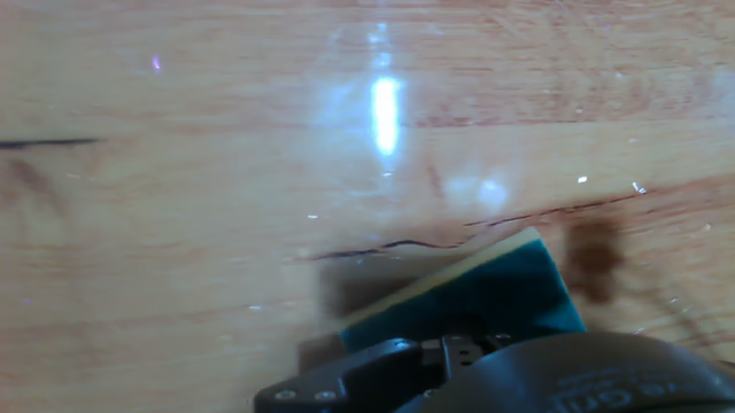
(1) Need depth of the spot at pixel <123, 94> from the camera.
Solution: Somewhere near 23.2 cm.
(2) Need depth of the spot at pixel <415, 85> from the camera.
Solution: Somewhere near 23.5 cm.
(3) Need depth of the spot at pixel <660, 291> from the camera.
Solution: Somewhere near 24.4 cm.
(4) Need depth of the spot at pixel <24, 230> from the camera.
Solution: Somewhere near 23.3 cm.
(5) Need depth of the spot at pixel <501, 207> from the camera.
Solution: Somewhere near 23.9 cm.
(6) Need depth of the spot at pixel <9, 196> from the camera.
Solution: Somewhere near 23.3 cm.
